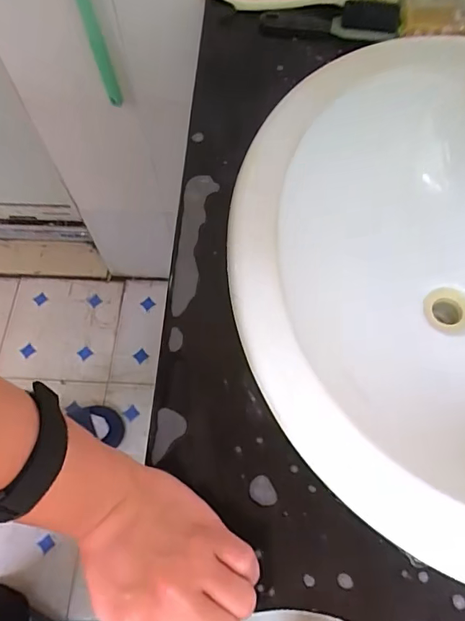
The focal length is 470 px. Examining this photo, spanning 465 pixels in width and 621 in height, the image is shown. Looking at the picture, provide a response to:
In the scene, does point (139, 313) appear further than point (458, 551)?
Yes

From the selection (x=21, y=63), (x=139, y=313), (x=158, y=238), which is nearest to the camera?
(x=21, y=63)

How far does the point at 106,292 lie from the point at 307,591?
1090 millimetres

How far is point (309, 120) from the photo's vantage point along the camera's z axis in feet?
1.574

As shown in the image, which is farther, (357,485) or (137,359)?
(137,359)

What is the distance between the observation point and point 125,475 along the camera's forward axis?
31.8 cm

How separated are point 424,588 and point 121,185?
911 mm

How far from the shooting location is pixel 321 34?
542 mm

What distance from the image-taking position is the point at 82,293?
4.278ft

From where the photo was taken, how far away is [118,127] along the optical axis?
86.3 cm

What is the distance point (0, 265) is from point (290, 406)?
48.05 inches

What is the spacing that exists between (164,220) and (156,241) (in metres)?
0.087

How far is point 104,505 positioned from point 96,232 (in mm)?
972

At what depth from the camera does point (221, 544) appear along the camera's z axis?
0.991 ft

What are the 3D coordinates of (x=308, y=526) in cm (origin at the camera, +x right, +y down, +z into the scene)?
(5.5, 15.5, 33.7)

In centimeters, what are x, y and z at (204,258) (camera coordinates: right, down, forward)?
(-2.6, -4.9, 43.9)

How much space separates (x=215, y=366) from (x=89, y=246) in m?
1.027

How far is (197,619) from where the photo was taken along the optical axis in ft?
0.912

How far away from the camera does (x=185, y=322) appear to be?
408mm

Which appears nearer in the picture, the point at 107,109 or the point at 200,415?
the point at 200,415

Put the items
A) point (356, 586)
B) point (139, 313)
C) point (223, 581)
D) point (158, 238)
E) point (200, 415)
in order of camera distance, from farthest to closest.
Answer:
1. point (139, 313)
2. point (158, 238)
3. point (200, 415)
4. point (356, 586)
5. point (223, 581)

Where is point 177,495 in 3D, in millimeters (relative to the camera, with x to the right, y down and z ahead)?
(-38, 128, 327)

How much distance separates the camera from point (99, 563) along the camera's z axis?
29.8cm
